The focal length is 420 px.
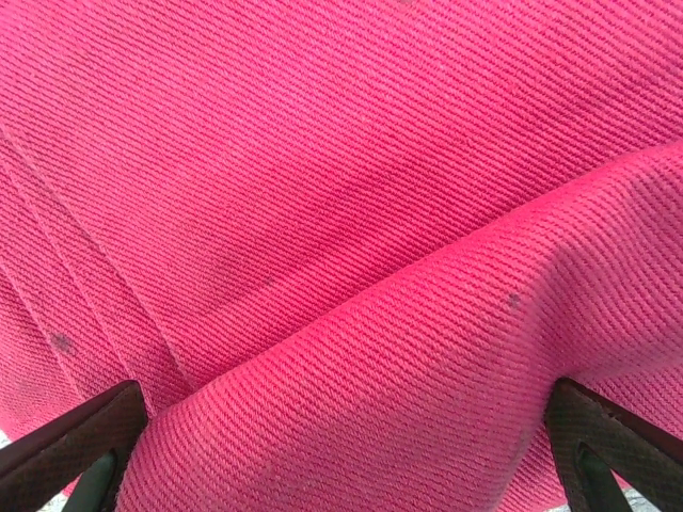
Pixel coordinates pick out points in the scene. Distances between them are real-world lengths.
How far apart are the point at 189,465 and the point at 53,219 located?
66mm

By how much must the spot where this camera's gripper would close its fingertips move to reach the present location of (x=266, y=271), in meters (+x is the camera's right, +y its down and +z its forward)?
(-0.019, -0.030, 0.004)

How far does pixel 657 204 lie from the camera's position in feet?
0.260

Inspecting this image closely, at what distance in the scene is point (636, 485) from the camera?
0.067m

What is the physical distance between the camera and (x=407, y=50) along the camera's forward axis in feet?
0.292

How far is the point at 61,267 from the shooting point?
9.9 centimetres

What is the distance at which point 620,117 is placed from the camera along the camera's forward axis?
88mm

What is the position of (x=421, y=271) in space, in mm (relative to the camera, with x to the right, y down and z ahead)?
(17, 2, 88)

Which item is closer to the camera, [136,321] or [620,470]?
[620,470]

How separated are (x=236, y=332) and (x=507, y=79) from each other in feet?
0.272

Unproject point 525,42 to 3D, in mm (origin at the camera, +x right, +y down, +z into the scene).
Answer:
(39, -46, 87)

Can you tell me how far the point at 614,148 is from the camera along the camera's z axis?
8.9cm

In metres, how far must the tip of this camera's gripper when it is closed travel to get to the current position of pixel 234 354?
0.029

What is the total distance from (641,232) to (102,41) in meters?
0.120

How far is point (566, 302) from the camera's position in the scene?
0.270 feet

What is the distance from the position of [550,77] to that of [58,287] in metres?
0.121

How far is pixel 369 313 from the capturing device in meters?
0.084

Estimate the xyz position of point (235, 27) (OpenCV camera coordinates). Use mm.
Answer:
(-23, -51, 91)

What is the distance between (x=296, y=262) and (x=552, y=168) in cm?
6.1

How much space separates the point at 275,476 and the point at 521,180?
3.14 inches

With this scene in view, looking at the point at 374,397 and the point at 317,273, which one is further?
the point at 317,273

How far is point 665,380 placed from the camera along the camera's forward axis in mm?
97

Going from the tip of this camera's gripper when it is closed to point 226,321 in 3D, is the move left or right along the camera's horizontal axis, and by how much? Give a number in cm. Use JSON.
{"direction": "left", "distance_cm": 2.9}
